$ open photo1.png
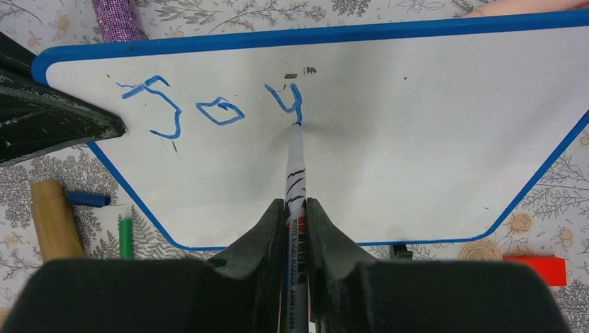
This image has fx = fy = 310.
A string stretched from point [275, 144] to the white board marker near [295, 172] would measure 4.6 cm.
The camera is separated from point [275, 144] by 19.1 cm.
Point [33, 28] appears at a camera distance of 35.5 cm.
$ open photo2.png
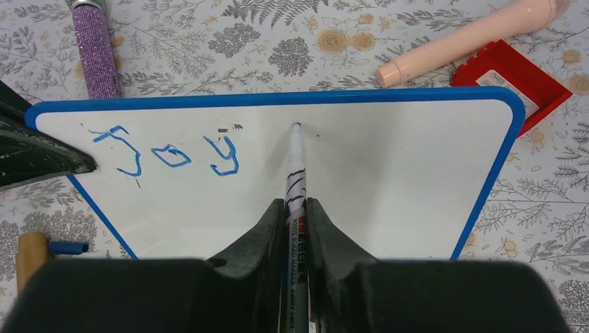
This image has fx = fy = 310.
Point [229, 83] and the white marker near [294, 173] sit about 30.1 cm from each other.
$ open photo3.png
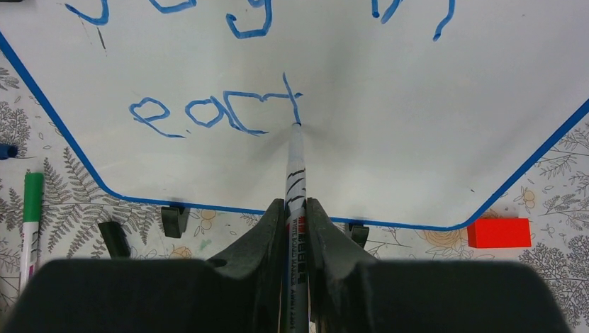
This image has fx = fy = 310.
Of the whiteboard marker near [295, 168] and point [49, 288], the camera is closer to point [49, 288].
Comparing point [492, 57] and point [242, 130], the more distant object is point [242, 130].
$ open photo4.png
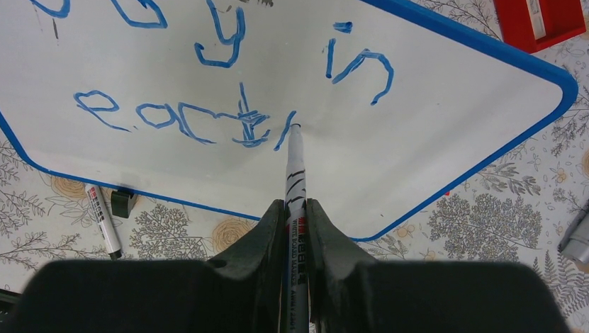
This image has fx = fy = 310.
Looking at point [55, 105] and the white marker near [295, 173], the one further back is point [55, 105].
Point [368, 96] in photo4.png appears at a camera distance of 15.7 cm.
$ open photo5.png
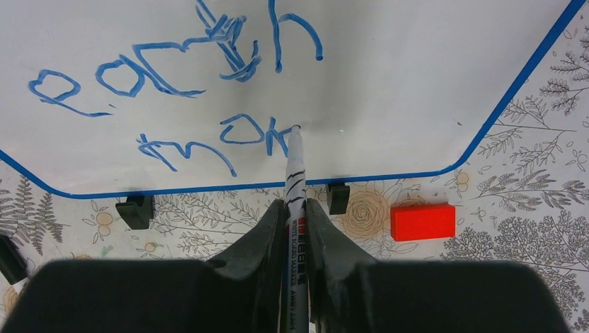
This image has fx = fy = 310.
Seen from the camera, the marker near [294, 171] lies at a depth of 15.3 cm.
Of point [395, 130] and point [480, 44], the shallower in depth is point [480, 44].
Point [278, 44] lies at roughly 13.3 cm from the camera.
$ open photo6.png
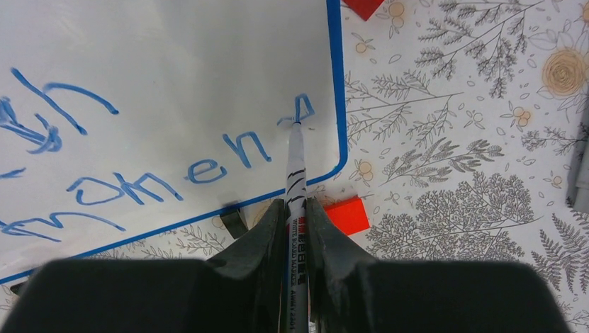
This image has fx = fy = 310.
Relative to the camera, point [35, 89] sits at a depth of 12.3 cm.
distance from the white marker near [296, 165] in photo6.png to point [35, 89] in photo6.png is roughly 11.4 cm
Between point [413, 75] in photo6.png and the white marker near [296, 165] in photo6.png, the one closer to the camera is the white marker near [296, 165] in photo6.png.
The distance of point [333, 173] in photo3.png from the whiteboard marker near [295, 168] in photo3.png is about 5.9 cm.
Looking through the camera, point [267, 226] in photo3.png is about 10.7 cm away.
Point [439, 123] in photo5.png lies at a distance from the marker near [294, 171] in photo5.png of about 9.4 cm.
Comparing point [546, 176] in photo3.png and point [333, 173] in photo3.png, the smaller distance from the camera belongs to point [333, 173] in photo3.png.
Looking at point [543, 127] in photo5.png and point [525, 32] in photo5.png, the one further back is point [543, 127] in photo5.png.
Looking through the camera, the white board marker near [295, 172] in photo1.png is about 14.9 cm away.
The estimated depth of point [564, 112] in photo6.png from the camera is 26.2 cm.
